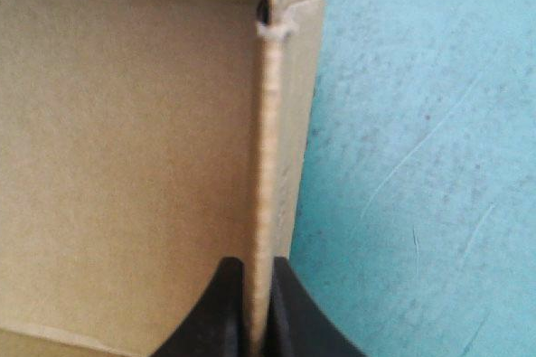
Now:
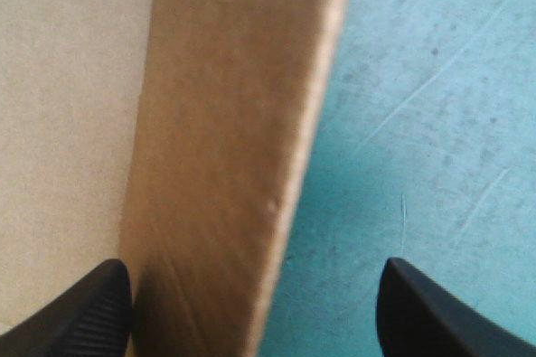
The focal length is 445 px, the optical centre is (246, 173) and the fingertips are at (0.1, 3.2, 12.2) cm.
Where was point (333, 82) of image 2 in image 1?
[354, 142]
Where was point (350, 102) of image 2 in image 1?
[367, 156]
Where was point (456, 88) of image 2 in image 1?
[446, 143]
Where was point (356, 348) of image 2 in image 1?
out of view
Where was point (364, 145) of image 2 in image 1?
[380, 188]
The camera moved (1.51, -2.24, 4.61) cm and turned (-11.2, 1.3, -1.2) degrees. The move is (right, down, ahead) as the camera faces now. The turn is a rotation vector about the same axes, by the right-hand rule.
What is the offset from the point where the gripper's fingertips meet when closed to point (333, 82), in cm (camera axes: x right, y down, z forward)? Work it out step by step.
Match in image 1: (354, 142)
Lens distortion: small
With the camera's turn undone = (354, 142) rotated by (11.2, -1.3, 1.2) degrees = (348, 55)
Shift in y = 55 − 82 = -27 px
Pixels from centre = 55 − 173 = -118 px
Depth = (focal length × move down − pixels from centre × move ahead) ÷ shift = (445 × (-2.24) − (-118) × 4.61) ÷ (-27) = (-996.8 − (-543.98)) ÷ (-27) = -452.82 ÷ (-27) = 16.8 cm
Right of the camera = (x − centre x) × depth ÷ focal length = (333 − 246) × 16.8 ÷ 445 = 3.3 cm
Down from the camera = (y − centre y) × depth ÷ focal length = (82 − 173) × 16.8 ÷ 445 = -3.4 cm
Offset = (right, down, depth) − fingertips = (3.3, -3.4, 16.8) − (0.1, 3.2, 12.2) = (3.2, -6.6, 4.6) cm
Is that point where the fingertips would close? no
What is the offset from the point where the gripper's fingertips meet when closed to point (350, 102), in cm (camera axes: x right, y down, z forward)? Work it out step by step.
Match in image 1: (367, 156)
Lens distortion: small
With the camera's turn undone = (367, 156) rotated by (11.2, -1.3, 1.2) degrees = (361, 70)
Shift in y = 70 − 102 = -32 px
Pixels from centre = 70 − 173 = -103 px
Depth = (focal length × move down − pixels from centre × move ahead) ÷ shift = (445 × (-2.24) − (-103) × 4.61) ÷ (-32) = (-996.8 − (-474.83)) ÷ (-32) = -521.97 ÷ (-32) = 16.3 cm
Right of the camera = (x − centre x) × depth ÷ focal length = (350 − 246) × 16.3 ÷ 445 = 3.8 cm
Down from the camera = (y − centre y) × depth ÷ focal length = (102 − 173) × 16.3 ÷ 445 = -2.6 cm
Offset = (right, down, depth) − fingertips = (3.8, -2.6, 16.3) − (0.1, 3.2, 12.2) = (3.7, -5.8, 4.1) cm
Is that point where the fingertips would close? no
